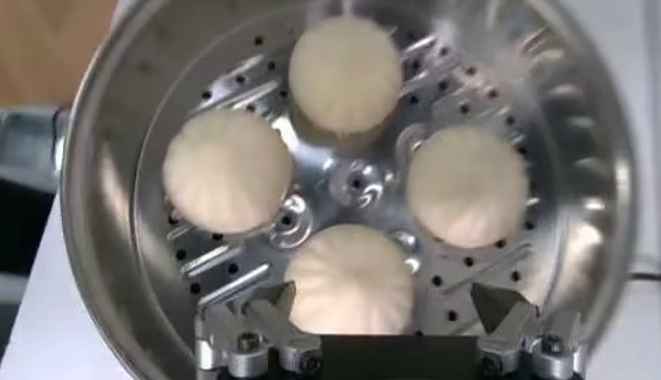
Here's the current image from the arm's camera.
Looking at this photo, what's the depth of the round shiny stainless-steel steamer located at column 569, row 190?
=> About 10.7 inches
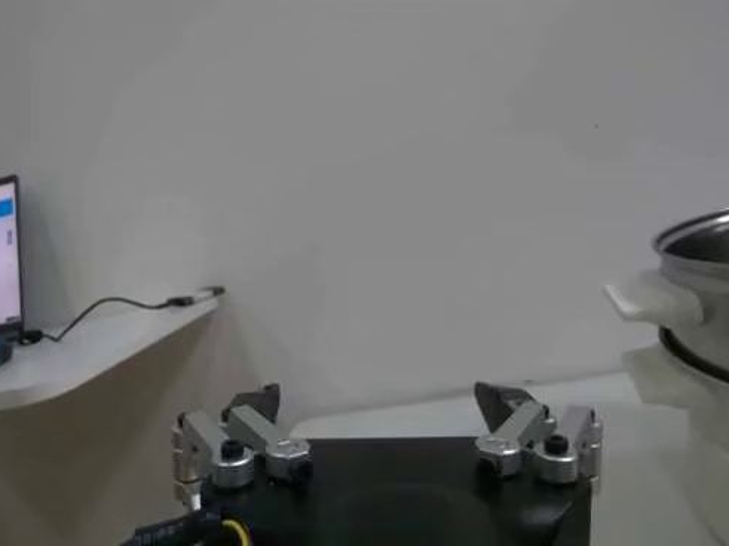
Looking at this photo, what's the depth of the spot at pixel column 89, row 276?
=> About 30.8 inches
